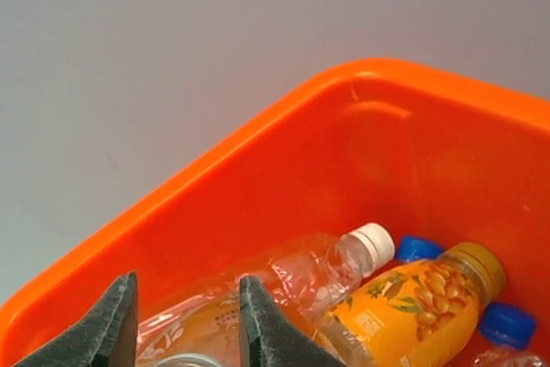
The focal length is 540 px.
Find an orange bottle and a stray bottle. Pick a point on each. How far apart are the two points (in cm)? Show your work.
Orange bottle: pixel (400, 326), depth ≈ 24.7 cm
Stray bottle: pixel (507, 326), depth ≈ 28.6 cm
Gap across the image ≈ 7.1 cm
Depth gap = 28.6 - 24.7 = 3.9 cm
Straight-line distance = sqrt(gap across the image^2 + depth gap^2) = sqrt(7.1^2 + 3.9^2) = 8.1 cm
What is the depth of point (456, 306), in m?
0.259
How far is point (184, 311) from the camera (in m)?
0.309
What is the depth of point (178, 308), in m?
0.313
